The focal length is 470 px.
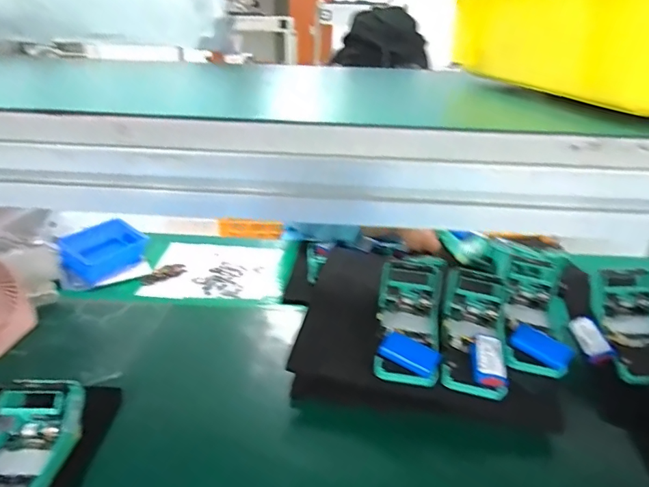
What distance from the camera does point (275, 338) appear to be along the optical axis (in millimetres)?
789

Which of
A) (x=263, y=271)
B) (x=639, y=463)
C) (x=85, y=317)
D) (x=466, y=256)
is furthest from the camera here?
(x=263, y=271)

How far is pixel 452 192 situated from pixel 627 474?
0.532 meters

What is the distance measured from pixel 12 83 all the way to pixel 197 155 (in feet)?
2.109

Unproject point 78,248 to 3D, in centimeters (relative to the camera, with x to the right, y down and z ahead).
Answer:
(-47.9, 1.0, 92.7)

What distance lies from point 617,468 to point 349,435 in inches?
13.35

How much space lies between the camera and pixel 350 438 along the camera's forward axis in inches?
22.98

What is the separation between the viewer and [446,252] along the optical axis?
89.0 centimetres

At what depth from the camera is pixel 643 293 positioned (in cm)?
67.6

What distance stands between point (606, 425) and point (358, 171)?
1.846 ft

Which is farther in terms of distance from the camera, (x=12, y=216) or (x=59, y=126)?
(x=12, y=216)

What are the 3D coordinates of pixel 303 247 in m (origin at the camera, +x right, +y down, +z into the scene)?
(-0.043, 0.008, 1.003)

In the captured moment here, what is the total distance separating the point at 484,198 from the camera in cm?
27.0

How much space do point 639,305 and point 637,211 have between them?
1.661 feet

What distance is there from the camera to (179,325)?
768 mm

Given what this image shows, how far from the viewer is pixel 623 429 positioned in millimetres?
596

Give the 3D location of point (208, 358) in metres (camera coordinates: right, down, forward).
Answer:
(-0.180, 0.178, 0.733)

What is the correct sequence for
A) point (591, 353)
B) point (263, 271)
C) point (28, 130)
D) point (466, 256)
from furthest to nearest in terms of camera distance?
point (263, 271) > point (466, 256) > point (591, 353) > point (28, 130)

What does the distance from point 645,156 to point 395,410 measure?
1.436ft

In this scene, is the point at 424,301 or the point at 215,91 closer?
the point at 424,301

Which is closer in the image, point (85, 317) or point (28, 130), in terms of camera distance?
point (28, 130)

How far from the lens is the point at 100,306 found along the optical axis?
79.0cm

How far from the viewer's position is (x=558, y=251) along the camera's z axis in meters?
0.919
